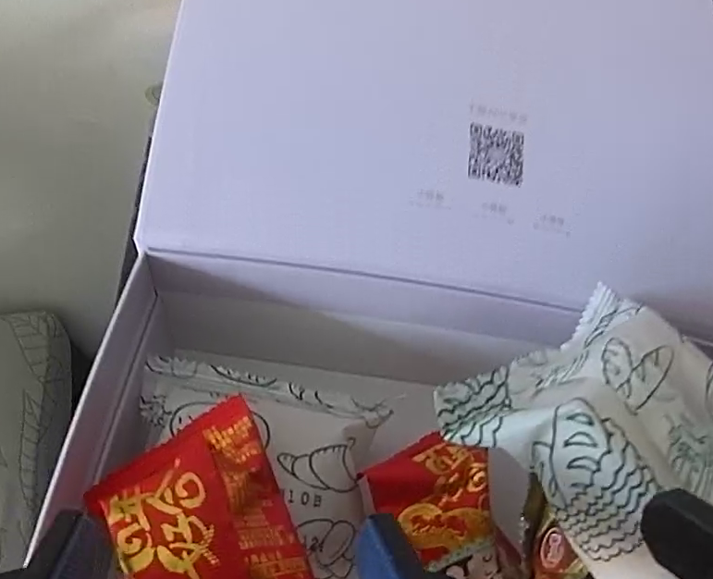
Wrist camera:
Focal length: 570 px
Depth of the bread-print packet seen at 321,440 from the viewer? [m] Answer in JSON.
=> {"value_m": 0.154}
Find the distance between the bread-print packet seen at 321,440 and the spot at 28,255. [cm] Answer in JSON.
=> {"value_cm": 50.0}
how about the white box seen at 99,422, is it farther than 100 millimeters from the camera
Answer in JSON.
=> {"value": true}
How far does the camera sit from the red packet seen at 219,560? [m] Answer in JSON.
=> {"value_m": 0.113}
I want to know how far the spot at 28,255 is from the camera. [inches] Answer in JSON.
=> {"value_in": 20.5}
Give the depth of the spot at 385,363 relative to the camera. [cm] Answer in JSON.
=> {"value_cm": 20.8}
